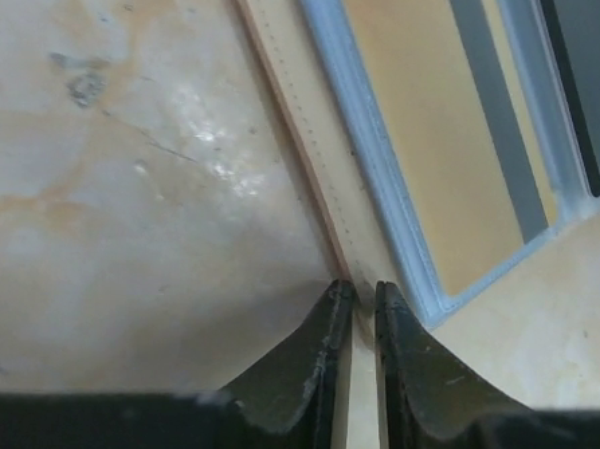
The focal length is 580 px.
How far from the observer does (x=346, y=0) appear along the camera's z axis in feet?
0.477

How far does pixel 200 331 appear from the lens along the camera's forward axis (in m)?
0.139

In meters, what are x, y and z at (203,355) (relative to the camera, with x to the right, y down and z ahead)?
(-0.022, 0.031, 0.140)

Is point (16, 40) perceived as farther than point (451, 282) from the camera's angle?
No

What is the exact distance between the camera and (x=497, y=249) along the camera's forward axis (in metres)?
0.165

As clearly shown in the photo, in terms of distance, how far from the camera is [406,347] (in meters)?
0.099

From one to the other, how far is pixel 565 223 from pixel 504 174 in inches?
1.30

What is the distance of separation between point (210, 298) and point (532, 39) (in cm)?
12.3

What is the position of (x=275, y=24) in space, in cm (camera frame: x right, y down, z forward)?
(-0.6, -4.9, 14.2)

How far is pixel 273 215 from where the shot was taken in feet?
0.478

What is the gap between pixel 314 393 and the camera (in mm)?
81

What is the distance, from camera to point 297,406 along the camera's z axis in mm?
74

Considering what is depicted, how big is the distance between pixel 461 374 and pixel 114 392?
0.264 feet

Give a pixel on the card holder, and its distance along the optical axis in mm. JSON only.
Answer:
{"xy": [537, 73], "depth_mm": 172}

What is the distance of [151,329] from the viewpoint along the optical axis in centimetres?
13.5

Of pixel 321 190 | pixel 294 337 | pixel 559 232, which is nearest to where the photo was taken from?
pixel 294 337

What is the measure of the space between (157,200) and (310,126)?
0.041 m

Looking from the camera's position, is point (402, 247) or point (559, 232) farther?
point (559, 232)
